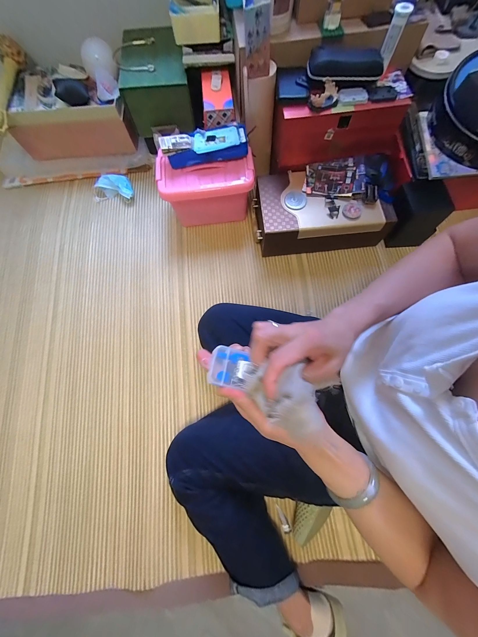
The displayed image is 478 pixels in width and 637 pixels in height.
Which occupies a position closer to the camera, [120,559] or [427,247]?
[427,247]

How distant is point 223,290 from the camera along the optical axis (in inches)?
27.21

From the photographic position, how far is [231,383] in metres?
0.24

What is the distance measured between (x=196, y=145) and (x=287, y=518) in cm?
95.3

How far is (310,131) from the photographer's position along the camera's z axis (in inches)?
22.36

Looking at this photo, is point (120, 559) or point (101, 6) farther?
point (101, 6)

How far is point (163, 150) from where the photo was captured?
59.0cm

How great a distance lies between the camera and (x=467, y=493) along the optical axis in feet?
0.58

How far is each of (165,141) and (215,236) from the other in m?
0.27

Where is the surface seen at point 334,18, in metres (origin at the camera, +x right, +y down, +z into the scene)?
(0.207, -0.652, 0.505)

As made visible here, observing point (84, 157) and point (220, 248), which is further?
point (84, 157)

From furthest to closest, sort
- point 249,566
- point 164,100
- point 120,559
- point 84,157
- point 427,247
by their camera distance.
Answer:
point 84,157 → point 164,100 → point 120,559 → point 249,566 → point 427,247

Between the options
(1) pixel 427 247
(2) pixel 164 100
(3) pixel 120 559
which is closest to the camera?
(1) pixel 427 247

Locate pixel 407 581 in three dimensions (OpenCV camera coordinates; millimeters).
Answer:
(193, 302, 267)

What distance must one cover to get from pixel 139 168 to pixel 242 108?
41.0 cm

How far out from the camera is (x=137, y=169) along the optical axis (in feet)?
2.70

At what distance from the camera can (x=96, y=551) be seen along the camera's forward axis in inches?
20.84

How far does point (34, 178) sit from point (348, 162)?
3.382 feet

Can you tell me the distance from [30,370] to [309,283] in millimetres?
834

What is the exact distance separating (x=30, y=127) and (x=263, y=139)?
0.72 m

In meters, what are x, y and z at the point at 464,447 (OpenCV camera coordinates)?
(0.175, 0.100, 0.181)

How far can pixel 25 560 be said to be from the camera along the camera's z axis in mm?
517

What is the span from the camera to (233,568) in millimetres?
488
